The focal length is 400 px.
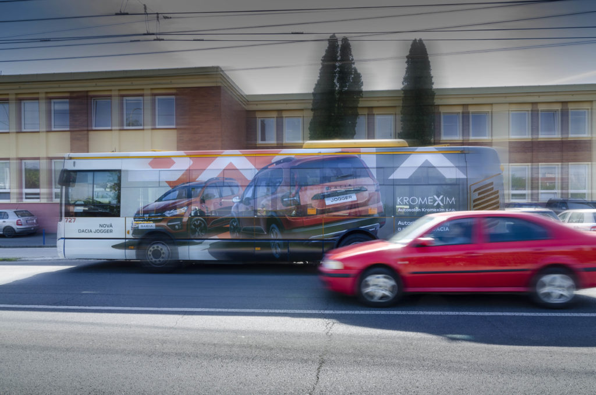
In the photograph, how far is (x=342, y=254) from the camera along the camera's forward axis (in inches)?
257

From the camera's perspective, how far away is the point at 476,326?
528 centimetres

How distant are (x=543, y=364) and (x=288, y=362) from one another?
8.44 feet

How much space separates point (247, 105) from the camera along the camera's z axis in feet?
82.5

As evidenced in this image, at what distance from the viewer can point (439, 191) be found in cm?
930

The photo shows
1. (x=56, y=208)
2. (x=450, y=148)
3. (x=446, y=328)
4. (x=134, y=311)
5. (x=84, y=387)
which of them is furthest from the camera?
(x=56, y=208)

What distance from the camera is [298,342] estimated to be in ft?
15.7

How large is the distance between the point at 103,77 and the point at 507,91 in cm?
2281

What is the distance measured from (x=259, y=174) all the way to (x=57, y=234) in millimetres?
5253

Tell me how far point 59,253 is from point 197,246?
11.7 feet

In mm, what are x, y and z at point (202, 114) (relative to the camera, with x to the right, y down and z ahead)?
(-4897, -4268, 20484)

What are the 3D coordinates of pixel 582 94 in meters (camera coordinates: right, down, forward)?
(16.80, -6.06, 23.47)

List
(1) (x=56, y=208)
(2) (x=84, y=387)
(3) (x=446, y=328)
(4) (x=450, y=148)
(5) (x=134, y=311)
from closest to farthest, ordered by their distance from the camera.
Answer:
(2) (x=84, y=387)
(3) (x=446, y=328)
(5) (x=134, y=311)
(4) (x=450, y=148)
(1) (x=56, y=208)

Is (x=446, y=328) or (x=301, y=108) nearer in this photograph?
(x=446, y=328)

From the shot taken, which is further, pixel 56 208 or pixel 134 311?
pixel 56 208

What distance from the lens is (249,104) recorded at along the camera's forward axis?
25.2 m

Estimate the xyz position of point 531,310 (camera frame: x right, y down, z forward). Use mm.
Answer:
(3515, 1694, 5988)

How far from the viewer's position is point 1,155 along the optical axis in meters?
22.2

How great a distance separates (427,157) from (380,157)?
1080 mm

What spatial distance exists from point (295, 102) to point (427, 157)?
1683 centimetres

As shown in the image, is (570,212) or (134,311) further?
(570,212)

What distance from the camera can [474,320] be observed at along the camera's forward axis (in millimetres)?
5562

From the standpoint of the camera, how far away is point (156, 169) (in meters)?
9.90
